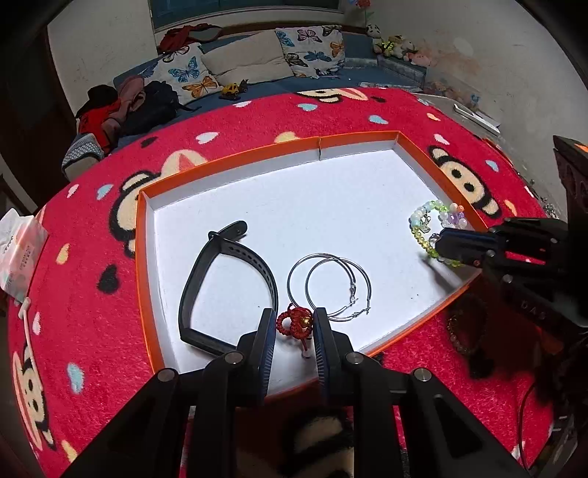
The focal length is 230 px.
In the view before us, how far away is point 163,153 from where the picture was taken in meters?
0.251

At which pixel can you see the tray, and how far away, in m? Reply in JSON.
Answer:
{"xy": [235, 166], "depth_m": 0.200}

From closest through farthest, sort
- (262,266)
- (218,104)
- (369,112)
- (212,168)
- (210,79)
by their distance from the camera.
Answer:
(262,266), (212,168), (369,112), (218,104), (210,79)

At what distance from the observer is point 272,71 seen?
121.3 centimetres

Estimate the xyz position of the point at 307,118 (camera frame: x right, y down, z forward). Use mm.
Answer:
(20, -198, 284)

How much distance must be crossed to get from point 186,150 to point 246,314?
0.232 metres

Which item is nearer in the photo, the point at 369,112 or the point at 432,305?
the point at 432,305

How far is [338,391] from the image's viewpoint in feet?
0.209

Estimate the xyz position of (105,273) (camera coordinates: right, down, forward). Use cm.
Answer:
(-18.7, 1.7, 16.5)

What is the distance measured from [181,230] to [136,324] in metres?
0.092

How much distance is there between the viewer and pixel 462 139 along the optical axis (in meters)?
0.299

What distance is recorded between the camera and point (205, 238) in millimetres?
180

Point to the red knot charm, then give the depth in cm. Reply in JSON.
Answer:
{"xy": [294, 324], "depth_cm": 13.1}

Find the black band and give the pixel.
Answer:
[224,291]

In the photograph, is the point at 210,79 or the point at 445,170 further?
the point at 210,79

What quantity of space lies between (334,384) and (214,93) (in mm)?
1604

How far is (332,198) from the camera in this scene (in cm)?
20.7

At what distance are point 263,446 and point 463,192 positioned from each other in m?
0.343

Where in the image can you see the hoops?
[329, 287]

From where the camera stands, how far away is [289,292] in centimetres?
16.0

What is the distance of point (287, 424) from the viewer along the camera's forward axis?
0.386 feet
